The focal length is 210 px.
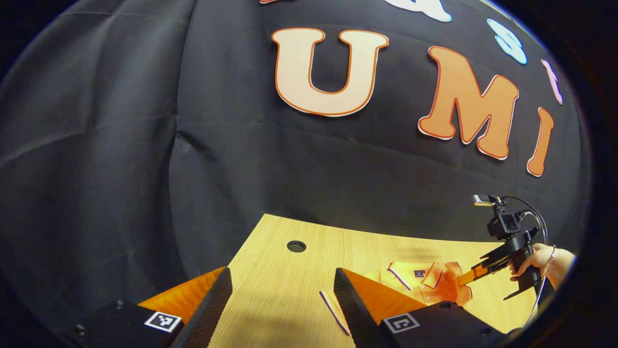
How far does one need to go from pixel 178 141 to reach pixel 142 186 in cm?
19.3

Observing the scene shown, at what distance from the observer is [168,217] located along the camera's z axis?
20.84 inches

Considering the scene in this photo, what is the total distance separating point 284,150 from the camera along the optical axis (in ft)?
2.076

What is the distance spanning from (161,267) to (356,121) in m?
0.813

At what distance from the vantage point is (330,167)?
62.1 cm

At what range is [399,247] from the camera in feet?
1.983

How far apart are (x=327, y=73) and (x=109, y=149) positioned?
0.621 m

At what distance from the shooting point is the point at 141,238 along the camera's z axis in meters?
0.422

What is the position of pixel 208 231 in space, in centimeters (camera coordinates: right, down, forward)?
(-34.7, 22.7, 63.0)

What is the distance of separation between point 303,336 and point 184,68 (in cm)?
83.0

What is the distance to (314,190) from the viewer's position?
66.1 centimetres

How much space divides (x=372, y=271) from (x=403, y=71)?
623 mm

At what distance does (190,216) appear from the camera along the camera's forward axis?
0.586 m

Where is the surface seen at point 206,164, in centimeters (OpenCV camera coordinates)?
(-31.8, -3.5, 58.5)

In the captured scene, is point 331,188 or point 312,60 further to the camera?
point 331,188

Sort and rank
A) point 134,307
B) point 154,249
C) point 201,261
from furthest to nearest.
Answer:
point 201,261 > point 154,249 > point 134,307

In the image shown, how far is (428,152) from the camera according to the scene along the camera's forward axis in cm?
53.2

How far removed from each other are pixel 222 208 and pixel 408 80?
733mm

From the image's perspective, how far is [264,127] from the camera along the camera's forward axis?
24.02 inches

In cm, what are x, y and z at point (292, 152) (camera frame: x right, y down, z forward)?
(-5.1, -7.5, 62.9)

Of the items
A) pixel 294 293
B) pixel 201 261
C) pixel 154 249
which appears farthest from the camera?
pixel 201 261

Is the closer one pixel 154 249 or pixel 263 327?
pixel 263 327

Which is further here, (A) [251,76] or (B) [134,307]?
(A) [251,76]
